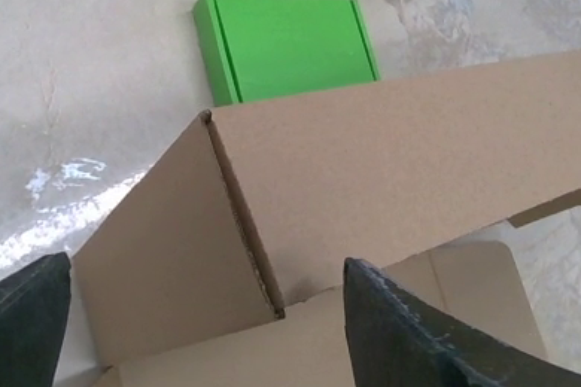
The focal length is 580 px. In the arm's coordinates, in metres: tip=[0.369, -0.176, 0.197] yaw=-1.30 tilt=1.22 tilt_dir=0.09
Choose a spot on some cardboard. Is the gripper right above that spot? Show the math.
Cardboard: pixel (242, 226)
Going straight down, the gripper lands at: (64, 321)
Gap right in the picture ≈ 0.014 m
Gap up in the picture ≈ 0.013 m
Picture right, in the arm's axes = (cos(yaw), sin(yaw)) = (cos(-1.30), sin(-1.30)) = (0.267, -0.964)
Picture up, in the arm's axes = (-sin(yaw), cos(yaw)) = (0.964, 0.267)
Move = gap right · picture right + gap up · picture up = 0.014 · (0.267, -0.964) + 0.013 · (0.964, 0.267) = (0.016, -0.010) m
Goal = tip + move = (0.369, -0.176) + (0.016, -0.010) = (0.385, -0.186) m
Distance to move = √(0.016² + (-0.010)²) = 0.019 m
Lined up (within 0.02 m)? 0.019 < 0.02, so yes
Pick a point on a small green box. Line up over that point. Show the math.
Small green box: pixel (267, 46)
Going straight down, the gripper lands at: (64, 321)
Gap right in the picture ≈ 0.111 m
Gap up in the picture ≈ 0.178 m
Picture right, in the arm's axes = (cos(yaw), sin(yaw)) = (cos(-1.30), sin(-1.30)) = (0.267, -0.964)
Picture up, in the arm's axes = (-sin(yaw), cos(yaw)) = (0.964, 0.267)
Move = gap right · picture right + gap up · picture up = 0.111 · (0.267, -0.964) + 0.178 · (0.964, 0.267) = (0.201, -0.059) m
Goal = tip + move = (0.369, -0.176) + (0.201, -0.059) = (0.570, -0.235) m
Distance to move = √(0.201² + (-0.059)²) = 0.209 m
Lined up to begin with (within 0.02 m)? 0.209 ≥ 0.02, so no
